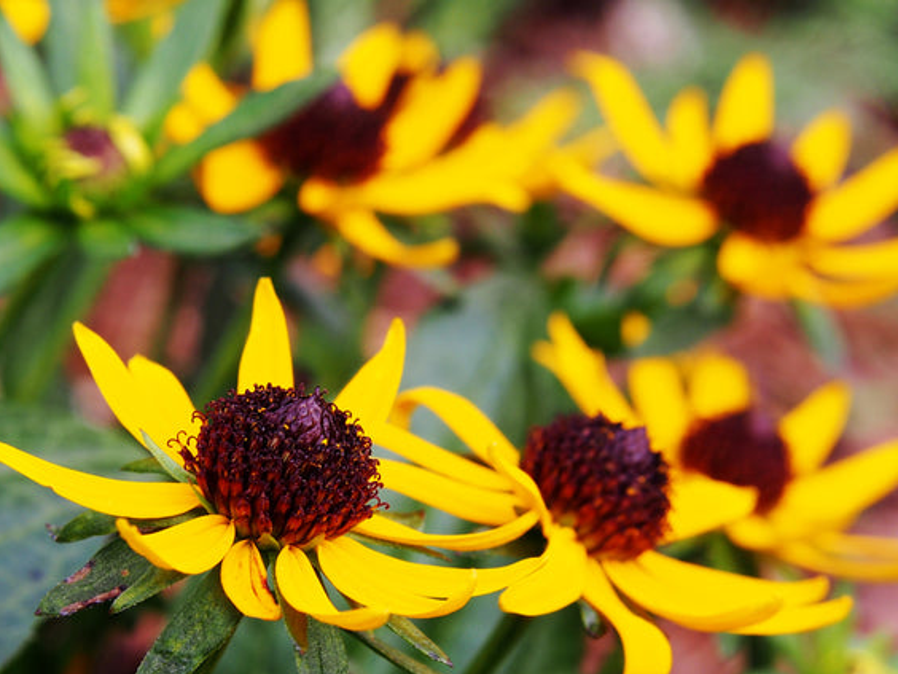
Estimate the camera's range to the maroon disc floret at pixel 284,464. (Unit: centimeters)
17.2 cm
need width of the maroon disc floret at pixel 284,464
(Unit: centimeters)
1.6 cm
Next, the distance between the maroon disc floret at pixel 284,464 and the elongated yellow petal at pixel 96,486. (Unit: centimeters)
1.6 cm
